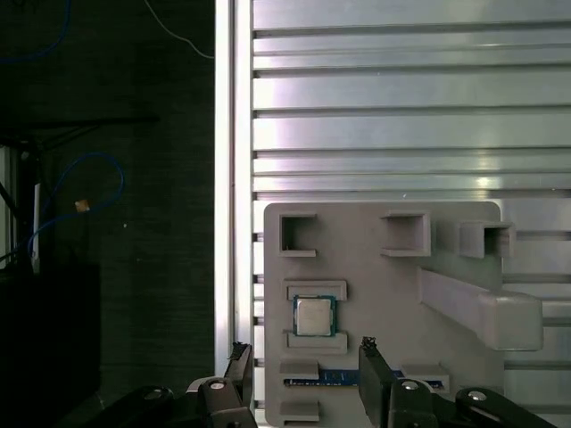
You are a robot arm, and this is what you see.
Need to know if the point at <525, 314> is further from the camera than the point at <321, 23>.
(A) No (B) Yes
Answer: A
Need to know if the point at <212, 319> is further from the camera than the point at <547, 332>.
(A) No (B) Yes
Answer: B
Find the depth of the point at <195, 270>.
(A) 27.1 inches (B) 47.4 inches (C) 15.5 inches
Answer: B
What distance separates the point at <195, 270> from the point at <321, 23>?
(A) 39.3 inches (B) 23.5 inches
Answer: A
Camera-to-point at <191, 259> range?
(A) 94.9 inches (B) 47.5 inches
Answer: B
Where along the depth axis is the point at <144, 37>, counting from the camera?
(A) 142.1 inches (B) 48.8 inches (C) 83.3 inches
Answer: B
how far is it the point at <144, 37> to the point at <212, 319>
(A) 117.5 inches (B) 40.1 inches (C) 68.6 inches (D) 201.2 inches
Answer: B
